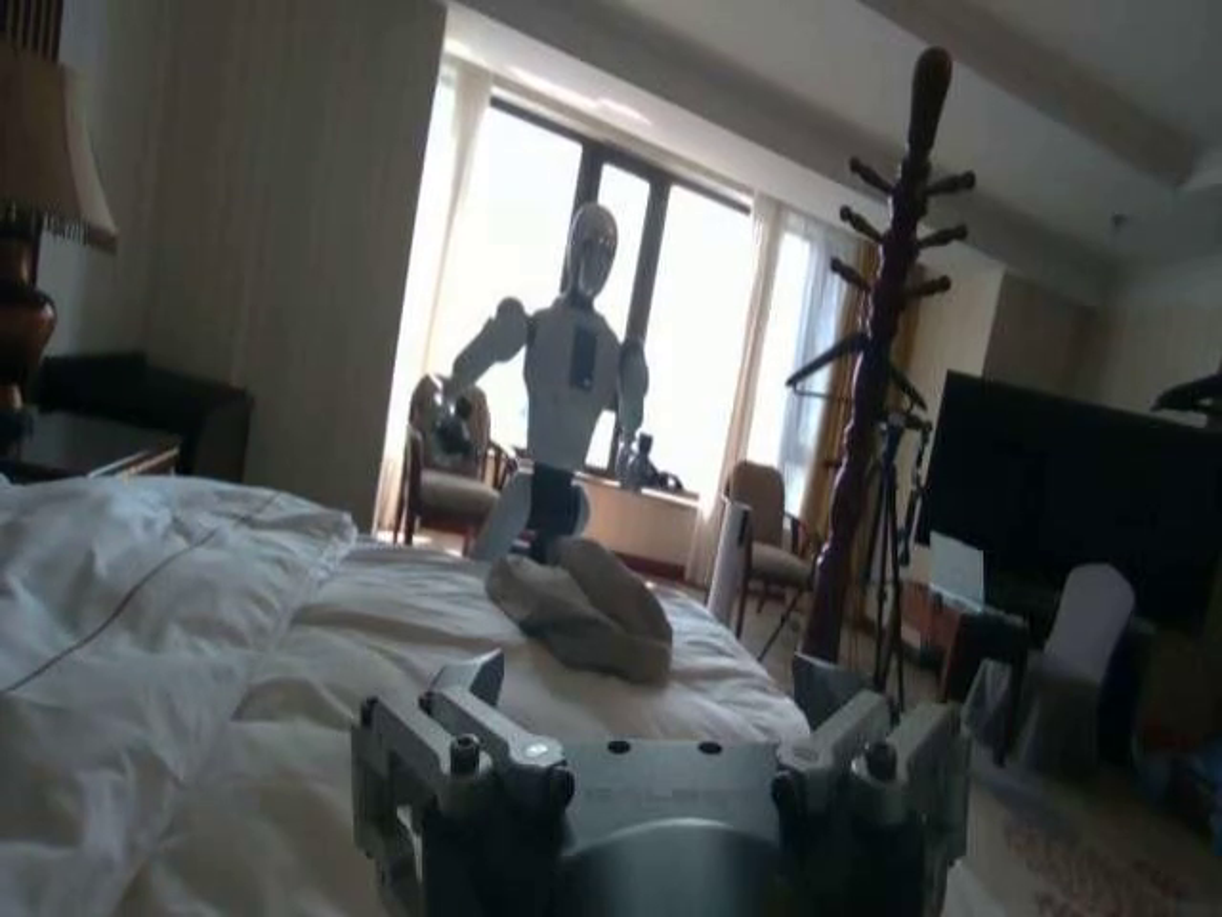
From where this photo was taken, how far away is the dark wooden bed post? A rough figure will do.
1.5 m
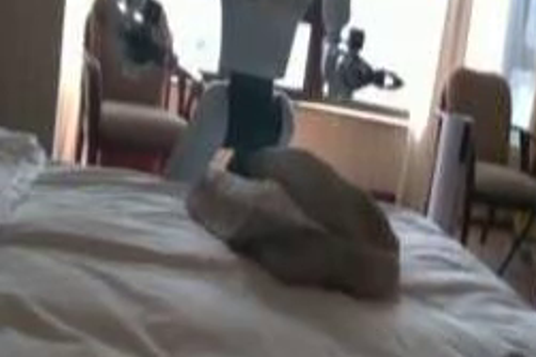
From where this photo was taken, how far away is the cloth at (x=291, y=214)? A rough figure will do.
1.3 m
